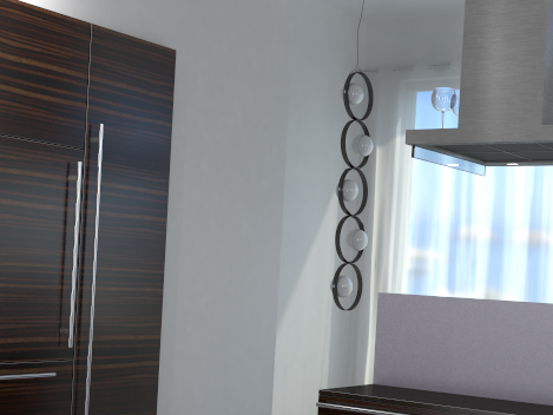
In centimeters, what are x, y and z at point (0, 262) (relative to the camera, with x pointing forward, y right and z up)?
(467, -121, -24)

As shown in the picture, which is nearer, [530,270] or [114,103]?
[114,103]

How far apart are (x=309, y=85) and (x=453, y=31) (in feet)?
4.07

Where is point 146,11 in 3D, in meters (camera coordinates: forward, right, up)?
(5.50, -0.66, 1.00)

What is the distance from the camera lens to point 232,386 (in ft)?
19.9

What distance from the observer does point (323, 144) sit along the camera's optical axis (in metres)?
8.35

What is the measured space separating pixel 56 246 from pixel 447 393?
1940 mm

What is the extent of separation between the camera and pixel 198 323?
5.82 meters

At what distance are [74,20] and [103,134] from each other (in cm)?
55

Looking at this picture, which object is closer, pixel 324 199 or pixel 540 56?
pixel 540 56

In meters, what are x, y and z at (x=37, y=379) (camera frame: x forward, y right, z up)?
(4.83, -1.10, -0.79)

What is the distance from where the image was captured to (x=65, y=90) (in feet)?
16.3

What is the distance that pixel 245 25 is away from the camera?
6152 millimetres

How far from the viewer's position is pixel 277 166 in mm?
6409

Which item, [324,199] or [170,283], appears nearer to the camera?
[170,283]

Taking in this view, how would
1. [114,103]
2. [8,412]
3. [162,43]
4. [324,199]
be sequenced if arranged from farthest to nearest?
[324,199] > [162,43] > [114,103] > [8,412]

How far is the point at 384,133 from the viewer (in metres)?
8.52

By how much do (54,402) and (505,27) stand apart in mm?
2723

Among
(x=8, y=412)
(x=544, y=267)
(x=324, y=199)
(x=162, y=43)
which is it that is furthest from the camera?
(x=324, y=199)

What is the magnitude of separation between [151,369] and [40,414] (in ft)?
2.45

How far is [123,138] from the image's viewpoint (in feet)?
17.3

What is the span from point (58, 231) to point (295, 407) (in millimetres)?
3641

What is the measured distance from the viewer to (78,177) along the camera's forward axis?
4973 millimetres
